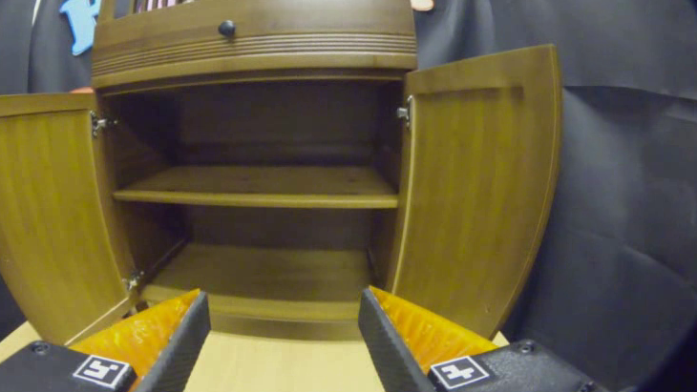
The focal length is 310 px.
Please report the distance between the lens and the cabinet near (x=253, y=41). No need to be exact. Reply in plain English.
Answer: The depth is 386 millimetres.
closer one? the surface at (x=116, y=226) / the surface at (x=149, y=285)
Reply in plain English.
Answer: Looks like the surface at (x=116, y=226).
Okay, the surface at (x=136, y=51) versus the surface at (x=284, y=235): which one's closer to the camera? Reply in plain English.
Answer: It's the surface at (x=136, y=51).
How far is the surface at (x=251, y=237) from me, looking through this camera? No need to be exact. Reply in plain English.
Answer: About 860 millimetres.
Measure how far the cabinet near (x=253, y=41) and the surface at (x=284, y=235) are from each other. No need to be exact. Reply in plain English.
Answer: roughly 628 millimetres
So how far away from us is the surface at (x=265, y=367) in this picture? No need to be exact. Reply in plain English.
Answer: Its depth is about 504 millimetres.
